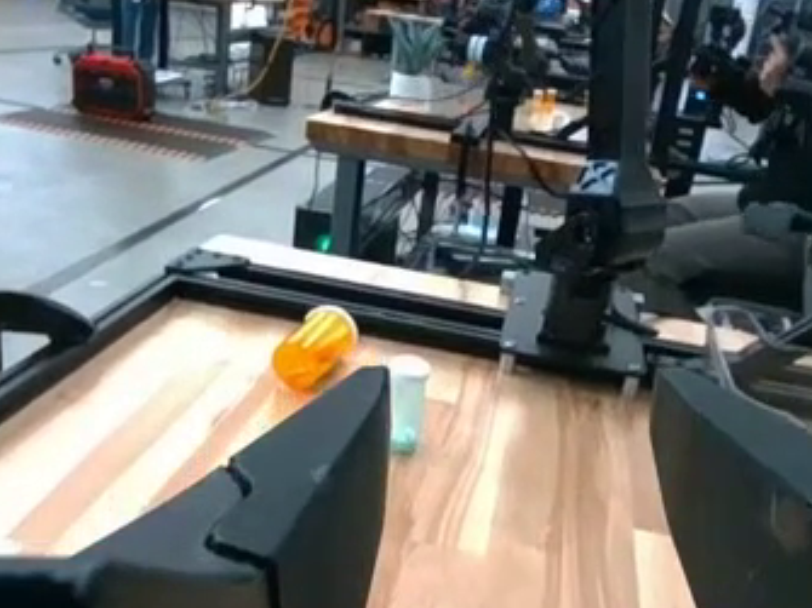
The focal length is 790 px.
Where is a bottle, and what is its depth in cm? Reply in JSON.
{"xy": [321, 345], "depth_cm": 61.7}
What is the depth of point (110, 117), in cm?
505.6
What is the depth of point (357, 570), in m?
0.087
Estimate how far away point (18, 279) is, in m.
2.672
